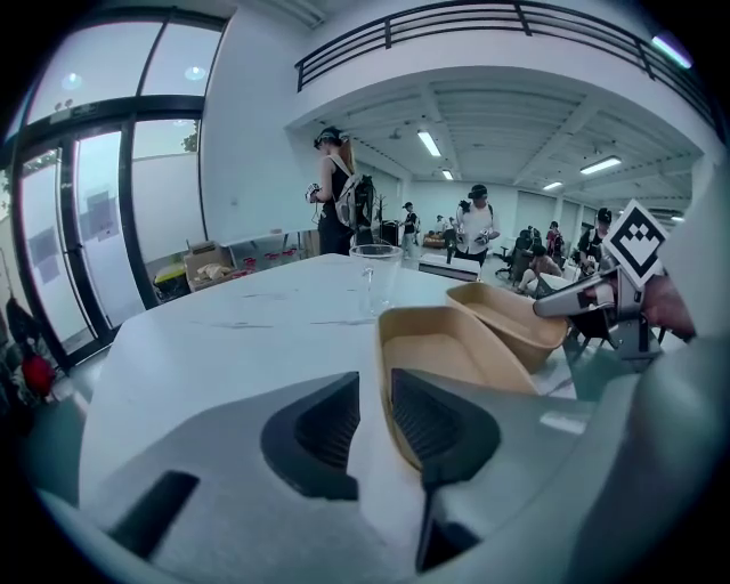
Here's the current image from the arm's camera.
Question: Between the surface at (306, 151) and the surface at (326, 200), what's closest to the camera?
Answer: The surface at (326, 200).

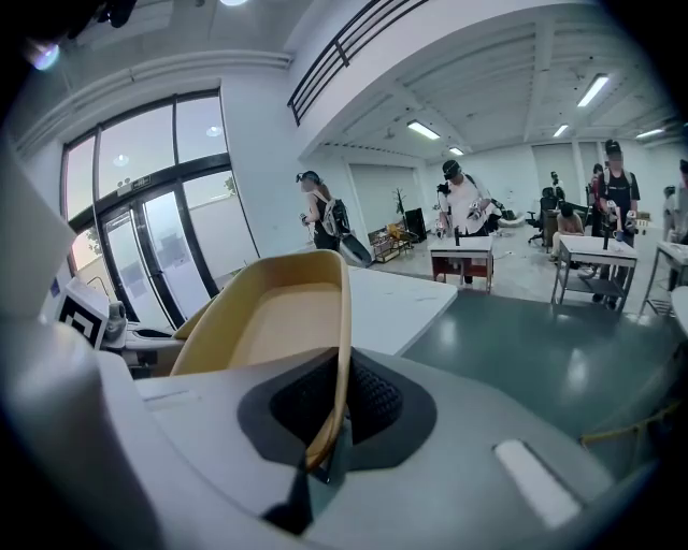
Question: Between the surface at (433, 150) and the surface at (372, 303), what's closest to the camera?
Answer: The surface at (372, 303).

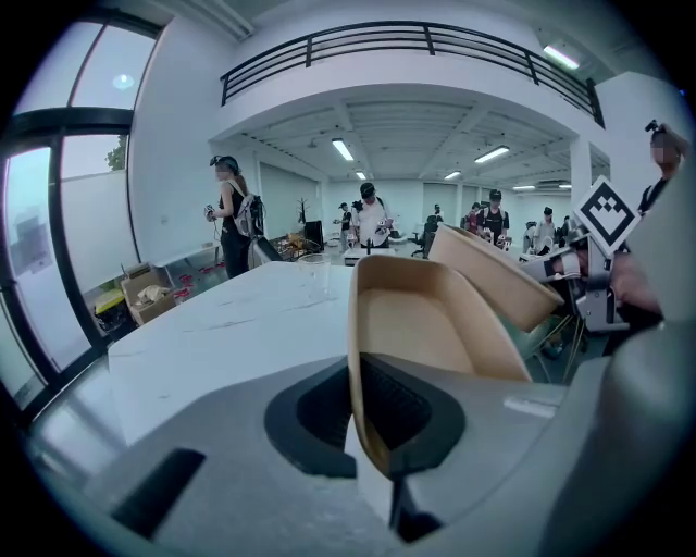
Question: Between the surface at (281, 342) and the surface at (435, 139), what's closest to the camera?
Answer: The surface at (281, 342).

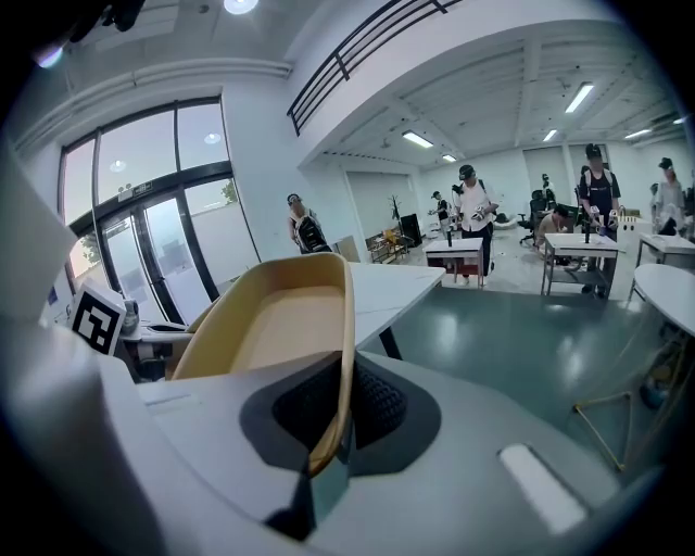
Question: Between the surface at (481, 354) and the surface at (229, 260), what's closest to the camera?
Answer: The surface at (481, 354).

